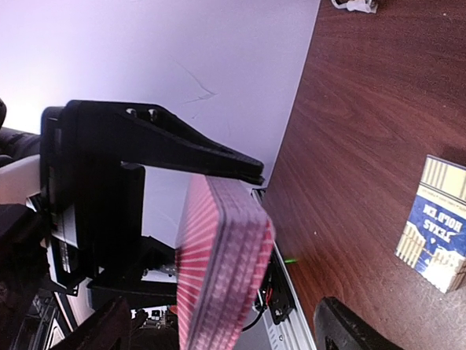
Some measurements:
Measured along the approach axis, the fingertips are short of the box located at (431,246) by 0.057 meters.
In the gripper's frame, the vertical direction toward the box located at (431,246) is down.
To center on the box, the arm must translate right.
